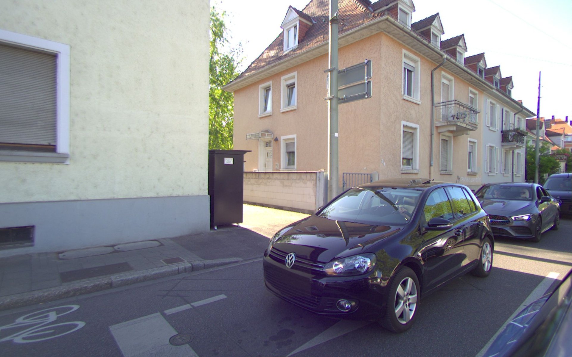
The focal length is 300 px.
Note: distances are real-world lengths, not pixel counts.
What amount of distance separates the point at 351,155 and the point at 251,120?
827 centimetres

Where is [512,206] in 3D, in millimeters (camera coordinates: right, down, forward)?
(5620, 746, 7212)

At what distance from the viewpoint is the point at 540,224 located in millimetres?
7090

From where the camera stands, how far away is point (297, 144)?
52.2 ft

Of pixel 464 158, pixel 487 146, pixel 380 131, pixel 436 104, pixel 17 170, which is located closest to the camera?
pixel 17 170

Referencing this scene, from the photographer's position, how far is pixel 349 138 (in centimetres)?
1333

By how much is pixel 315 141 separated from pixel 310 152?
2.09ft

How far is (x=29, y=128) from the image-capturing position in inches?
205

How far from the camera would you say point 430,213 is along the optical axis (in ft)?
13.5

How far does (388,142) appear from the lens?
1248 cm

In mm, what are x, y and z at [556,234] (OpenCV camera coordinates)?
(7284, 1517, 7866)

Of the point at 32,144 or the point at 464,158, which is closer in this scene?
the point at 32,144

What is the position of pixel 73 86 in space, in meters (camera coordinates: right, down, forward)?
(-3.85, -1.58, 5.47)

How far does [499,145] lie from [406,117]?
13.9 meters

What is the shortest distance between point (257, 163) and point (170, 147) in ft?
40.0

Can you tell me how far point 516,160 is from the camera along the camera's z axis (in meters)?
25.6

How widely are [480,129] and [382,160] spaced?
12160 mm

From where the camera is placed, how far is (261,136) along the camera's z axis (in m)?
18.5

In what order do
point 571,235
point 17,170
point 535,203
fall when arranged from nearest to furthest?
point 17,170, point 535,203, point 571,235

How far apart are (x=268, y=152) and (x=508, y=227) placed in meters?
13.2

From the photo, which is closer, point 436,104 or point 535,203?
point 535,203

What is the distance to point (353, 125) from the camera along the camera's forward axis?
13.1m

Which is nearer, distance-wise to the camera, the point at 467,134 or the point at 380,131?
the point at 380,131
